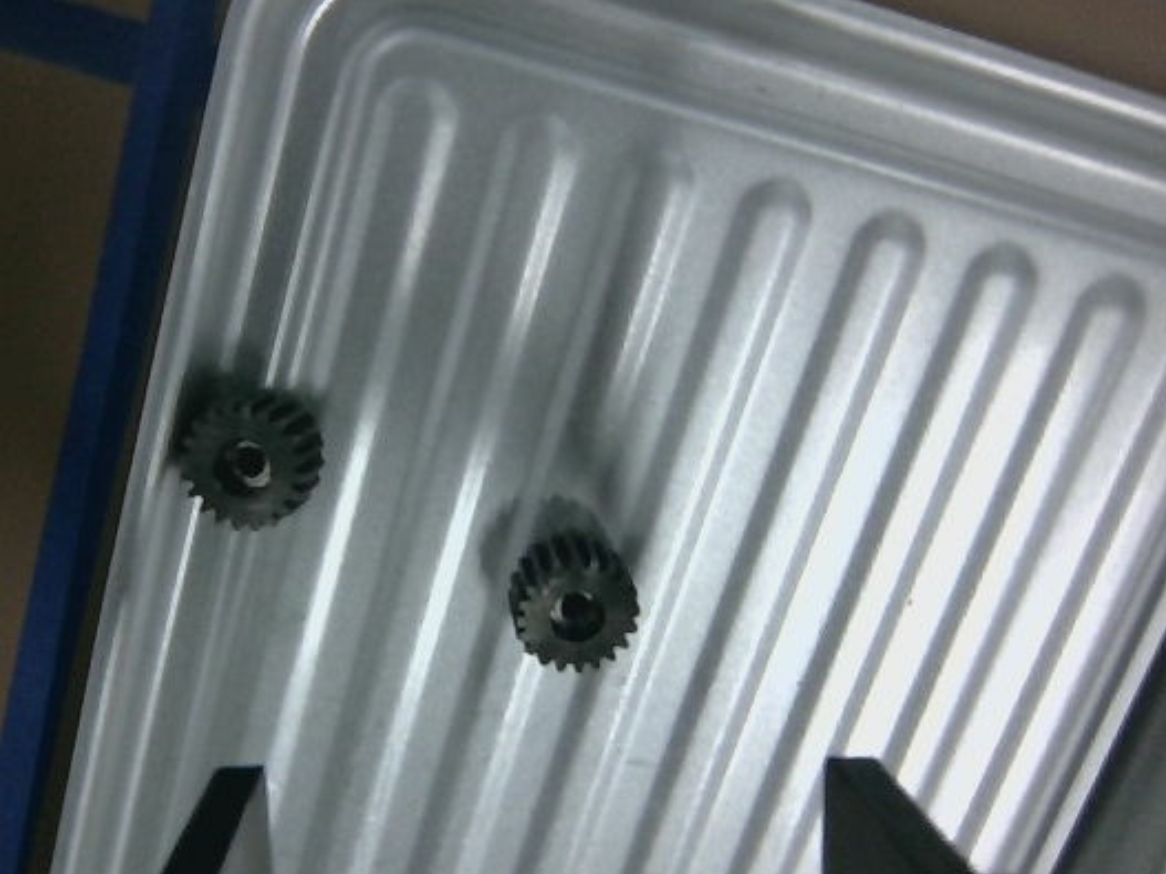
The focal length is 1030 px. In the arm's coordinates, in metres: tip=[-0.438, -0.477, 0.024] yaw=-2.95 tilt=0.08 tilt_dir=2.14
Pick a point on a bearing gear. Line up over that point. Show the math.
Bearing gear: at (571, 589)
Where the gripper would land: (524, 709)
Error right in the picture: about 0.007 m
Error up in the picture: about 0.027 m
Picture right, in the arm's axes = (cos(yaw), sin(yaw)) = (cos(-2.95), sin(-2.95)) = (-0.982, -0.190)
Picture up, in the arm's axes = (-sin(yaw), cos(yaw)) = (0.190, -0.982)
Move = error right * picture right + error up * picture up = 0.007 * (-0.982, -0.190) + 0.027 * (0.190, -0.982) = (-0.002, -0.028) m
Target = tip + move = (-0.438, -0.477) + (-0.002, -0.028) = (-0.440, -0.505) m
Length of the move = sqrt((-0.002)^2 + (-0.028)^2) = 0.028 m
Lined up before the move (within 0.02 m)? 0.028 >= 0.02, so no
